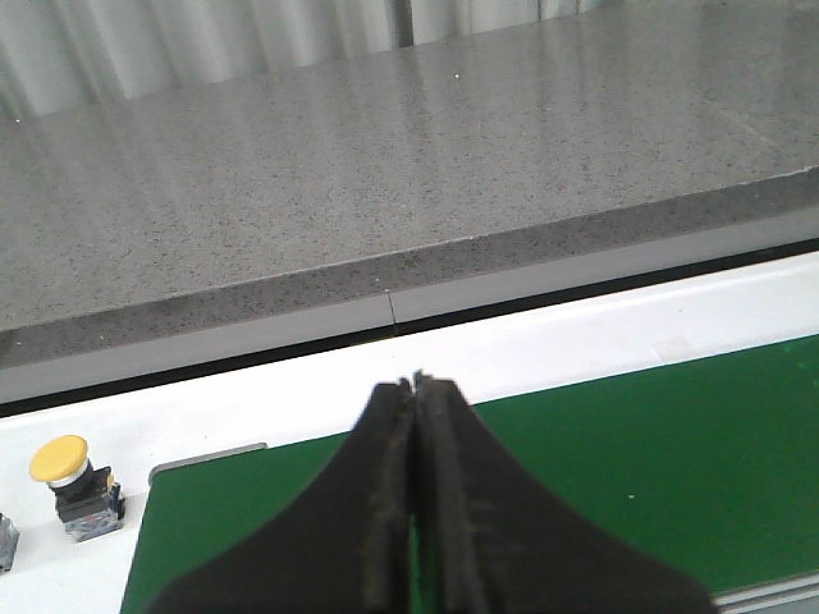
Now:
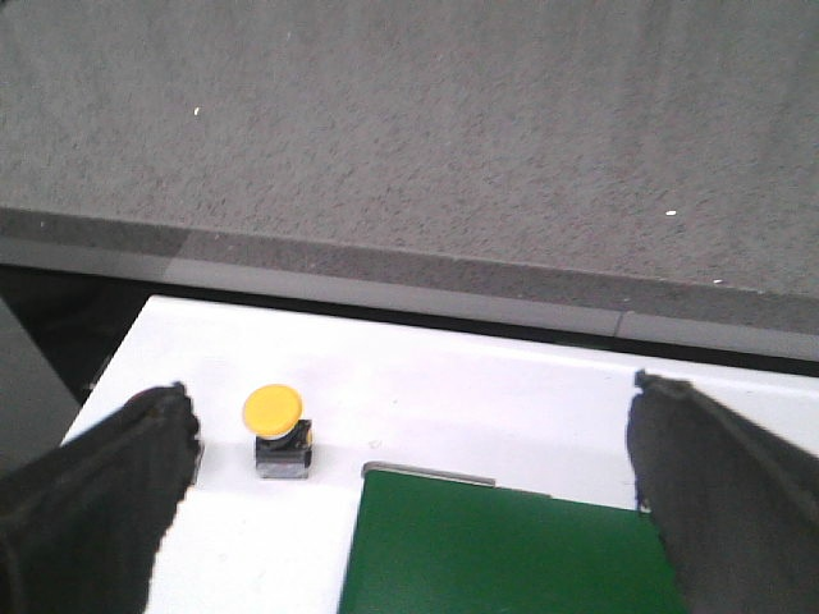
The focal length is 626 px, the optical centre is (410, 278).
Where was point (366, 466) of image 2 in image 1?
[152, 472]
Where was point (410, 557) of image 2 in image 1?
[189, 527]
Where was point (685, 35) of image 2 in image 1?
[416, 86]
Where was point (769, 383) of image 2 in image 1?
[526, 318]
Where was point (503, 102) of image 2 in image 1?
[266, 168]
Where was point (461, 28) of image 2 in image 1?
[232, 127]
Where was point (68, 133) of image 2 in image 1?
out of view
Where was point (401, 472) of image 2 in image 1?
[180, 465]
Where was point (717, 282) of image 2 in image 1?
[438, 241]
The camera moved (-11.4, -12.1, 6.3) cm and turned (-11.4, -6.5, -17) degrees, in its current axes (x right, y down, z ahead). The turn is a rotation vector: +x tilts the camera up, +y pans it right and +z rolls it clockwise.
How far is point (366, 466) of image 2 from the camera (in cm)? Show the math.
Same point in image 1: (152, 472)
Lens distortion: small
Without the rotation = (152, 472) rotated by (11.4, 6.5, 17) degrees = (213, 271)
Shift in y = 271 - 466 = -195 px
Pixels from centre = 271 - 278 = -7 px
Depth = (focal length * move down - pixels from centre * move ahead) / shift = (626 * (-12.1) - (-7) * 6.3) / (-195) = (-7574.6 - (-44.1)) / (-195) = -7530.5 / (-195) = 38.6 cm
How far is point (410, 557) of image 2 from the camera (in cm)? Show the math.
Same point in image 1: (189, 527)
Lens distortion: small
Without the rotation = (189, 527) rotated by (11.4, 6.5, 17) degrees = (234, 329)
Shift in y = 329 - 557 = -228 px
Pixels from centre = 329 - 278 = 51 px
Depth = (focal length * move down - pixels from centre * move ahead) / shift = (626 * (-12.1) - 51 * 6.3) / (-228) = (-7574.6 - 321.3) / (-228) = -7895.9 / (-228) = 34.6 cm
